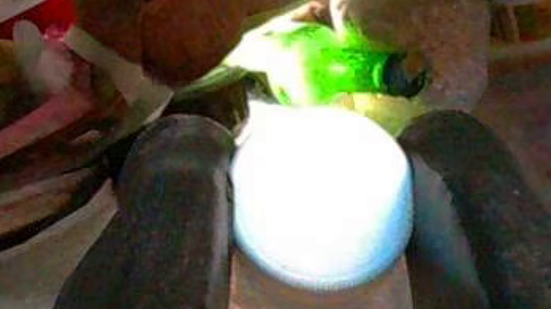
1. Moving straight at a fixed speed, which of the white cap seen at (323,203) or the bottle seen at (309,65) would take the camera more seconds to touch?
the bottle
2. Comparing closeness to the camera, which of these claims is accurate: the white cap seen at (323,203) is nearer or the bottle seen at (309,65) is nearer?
the white cap is nearer
